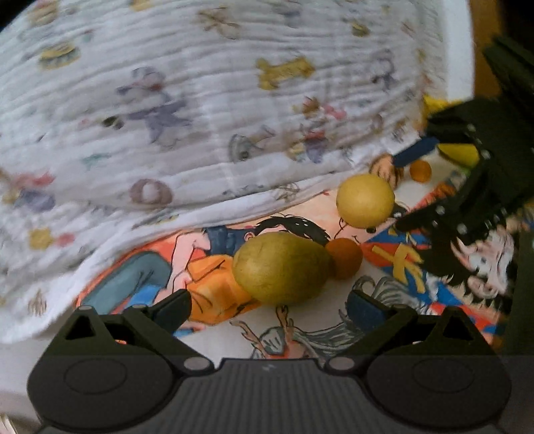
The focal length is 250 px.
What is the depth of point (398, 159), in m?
0.240
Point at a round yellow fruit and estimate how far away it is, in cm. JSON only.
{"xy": [366, 198], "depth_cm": 22.0}
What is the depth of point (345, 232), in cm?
24.3
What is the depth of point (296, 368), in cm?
5.7
